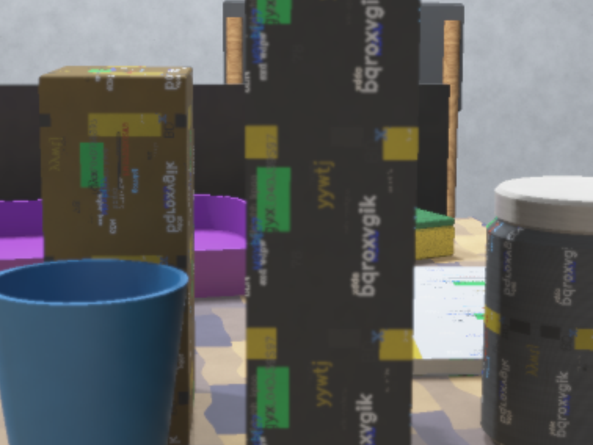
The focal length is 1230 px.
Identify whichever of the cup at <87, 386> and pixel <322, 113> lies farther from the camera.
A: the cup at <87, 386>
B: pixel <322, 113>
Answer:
A
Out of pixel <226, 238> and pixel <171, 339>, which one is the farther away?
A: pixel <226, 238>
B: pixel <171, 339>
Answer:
A
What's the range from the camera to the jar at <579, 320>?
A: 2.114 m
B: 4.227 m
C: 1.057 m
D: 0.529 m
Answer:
D
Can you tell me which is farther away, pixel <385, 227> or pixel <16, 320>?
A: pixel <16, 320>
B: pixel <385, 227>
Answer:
A
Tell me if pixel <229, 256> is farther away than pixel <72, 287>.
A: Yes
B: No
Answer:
A
